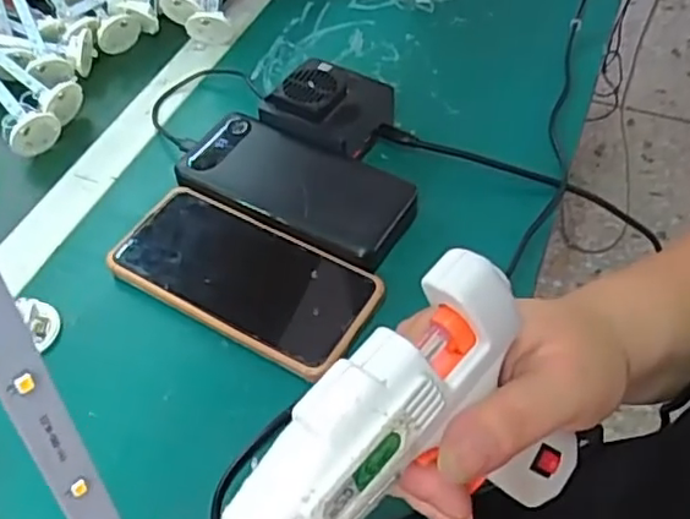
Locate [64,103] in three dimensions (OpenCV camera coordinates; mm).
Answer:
(-209, -116, 535)

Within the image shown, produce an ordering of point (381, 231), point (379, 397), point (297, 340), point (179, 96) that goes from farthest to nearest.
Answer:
point (179, 96) > point (381, 231) > point (297, 340) > point (379, 397)

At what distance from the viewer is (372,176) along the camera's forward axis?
1.562 feet

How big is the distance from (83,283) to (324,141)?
18.5cm

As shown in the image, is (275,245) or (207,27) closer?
(275,245)

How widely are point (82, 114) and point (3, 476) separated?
0.30 m

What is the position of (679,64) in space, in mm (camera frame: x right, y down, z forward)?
(784, -457, 1681)

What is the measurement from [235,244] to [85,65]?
24.5 centimetres

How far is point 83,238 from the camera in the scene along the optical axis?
48.0 cm

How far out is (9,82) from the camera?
548 mm

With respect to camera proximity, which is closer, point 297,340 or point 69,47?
point 297,340

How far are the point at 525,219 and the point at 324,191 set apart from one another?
15.0 cm

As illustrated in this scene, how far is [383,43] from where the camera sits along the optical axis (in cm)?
60.5

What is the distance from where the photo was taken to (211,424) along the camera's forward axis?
1.290 feet

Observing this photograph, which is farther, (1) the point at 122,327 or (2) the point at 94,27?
(2) the point at 94,27

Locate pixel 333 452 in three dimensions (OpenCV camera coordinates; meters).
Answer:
(-0.003, 0.054, 0.201)

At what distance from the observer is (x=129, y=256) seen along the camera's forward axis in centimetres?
45.1

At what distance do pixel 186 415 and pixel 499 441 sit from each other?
0.23m

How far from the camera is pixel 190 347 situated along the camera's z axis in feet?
1.40

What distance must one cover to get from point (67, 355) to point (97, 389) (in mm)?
30

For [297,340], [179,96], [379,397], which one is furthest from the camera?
[179,96]

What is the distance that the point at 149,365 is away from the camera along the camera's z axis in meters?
0.42

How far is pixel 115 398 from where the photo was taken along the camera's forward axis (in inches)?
15.88
